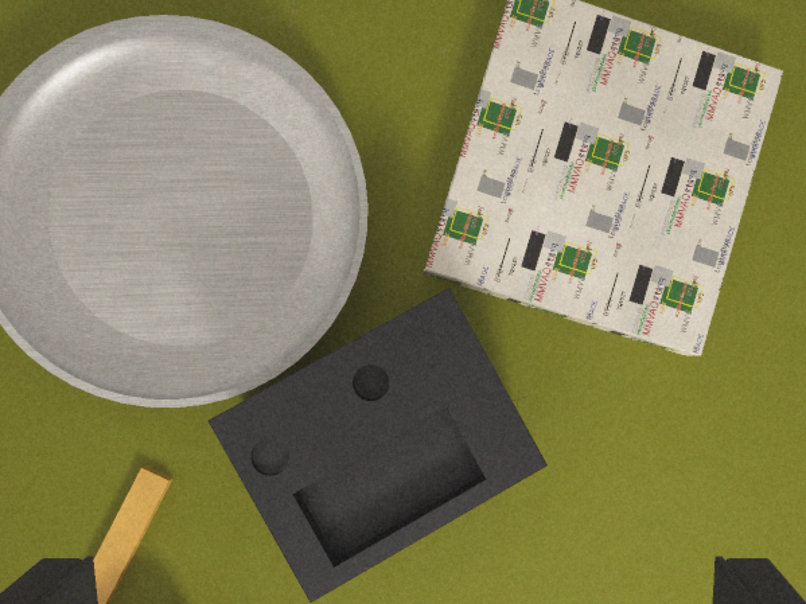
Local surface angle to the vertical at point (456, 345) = 90 degrees
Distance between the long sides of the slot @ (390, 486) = 37 mm
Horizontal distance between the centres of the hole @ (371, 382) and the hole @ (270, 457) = 54 mm
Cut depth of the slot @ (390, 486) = 12 mm
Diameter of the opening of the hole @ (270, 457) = 16 mm
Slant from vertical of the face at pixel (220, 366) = 65 degrees
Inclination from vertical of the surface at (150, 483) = 90 degrees
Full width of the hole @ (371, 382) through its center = 16 mm
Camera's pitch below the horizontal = 87 degrees
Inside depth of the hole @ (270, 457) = 4 mm
